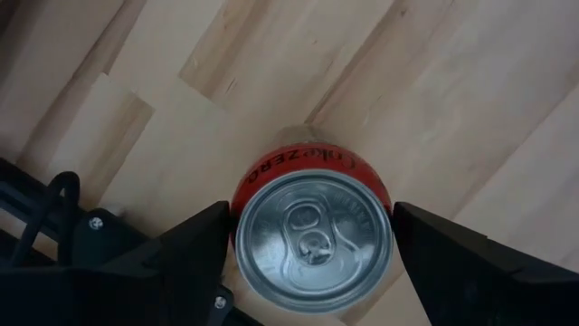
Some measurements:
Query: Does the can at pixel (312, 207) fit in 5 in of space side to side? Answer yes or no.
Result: Yes
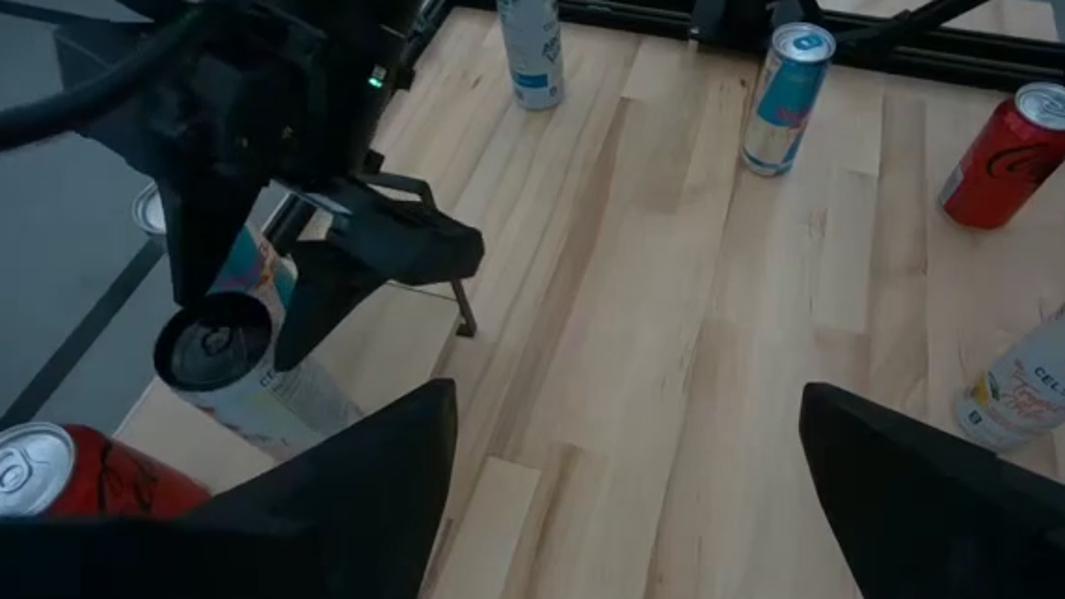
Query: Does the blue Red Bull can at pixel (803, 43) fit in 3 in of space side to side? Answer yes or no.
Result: Yes
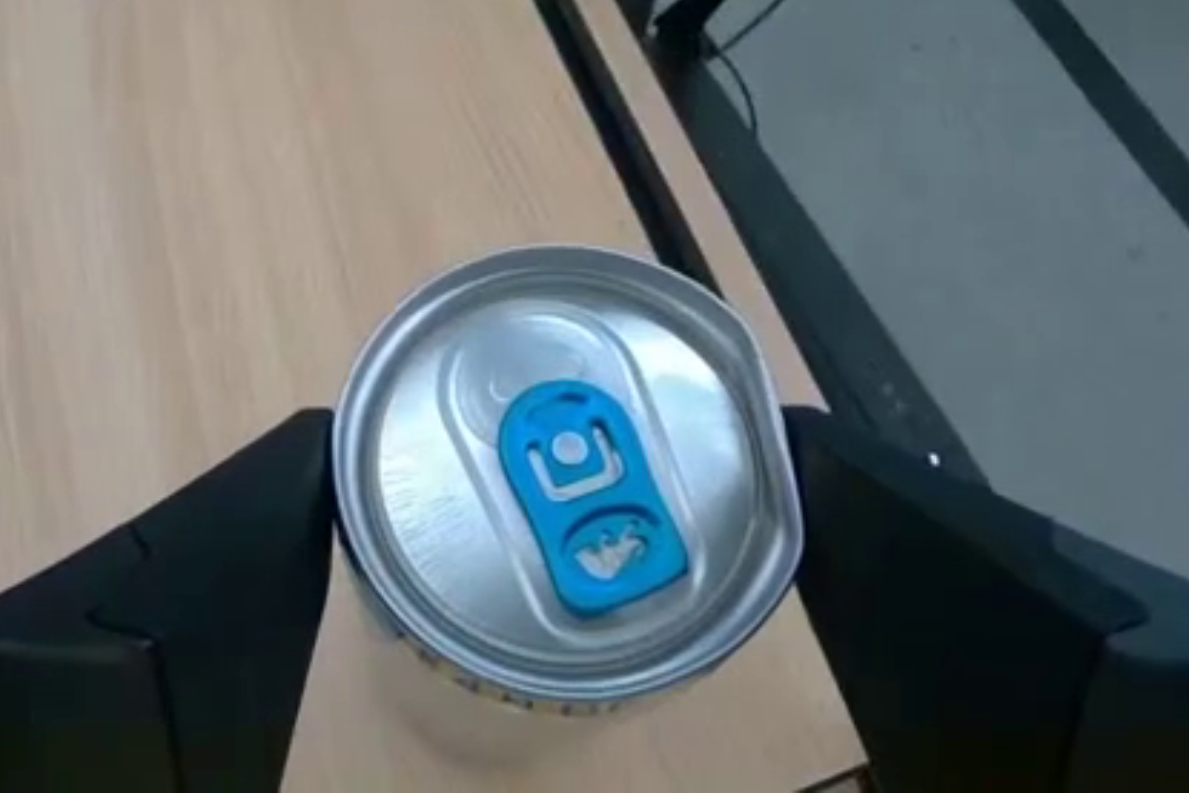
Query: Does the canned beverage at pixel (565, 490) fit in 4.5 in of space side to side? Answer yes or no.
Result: Yes
